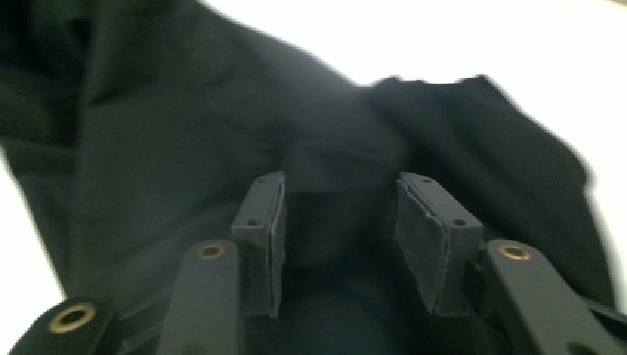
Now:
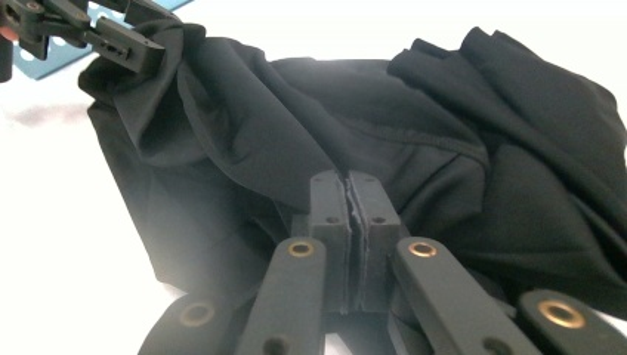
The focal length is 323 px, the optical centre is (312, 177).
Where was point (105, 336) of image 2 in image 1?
out of view
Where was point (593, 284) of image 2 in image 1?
out of view
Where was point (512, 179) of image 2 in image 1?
hidden
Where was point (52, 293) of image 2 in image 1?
out of view
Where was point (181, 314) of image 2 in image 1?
on the gripper
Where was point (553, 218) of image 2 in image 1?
hidden
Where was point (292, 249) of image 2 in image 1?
on the gripper
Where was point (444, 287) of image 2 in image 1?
on the gripper
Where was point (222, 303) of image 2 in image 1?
on the gripper
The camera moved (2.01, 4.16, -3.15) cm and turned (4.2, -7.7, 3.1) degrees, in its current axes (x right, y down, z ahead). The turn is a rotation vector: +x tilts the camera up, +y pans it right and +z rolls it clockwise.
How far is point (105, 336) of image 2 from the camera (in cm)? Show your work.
In image 1: out of view, so can't triangulate
Estimated depth ≈ 16.0 cm
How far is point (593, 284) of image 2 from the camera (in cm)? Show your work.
In image 1: out of view, so can't triangulate
Estimated depth ≈ 10.7 cm
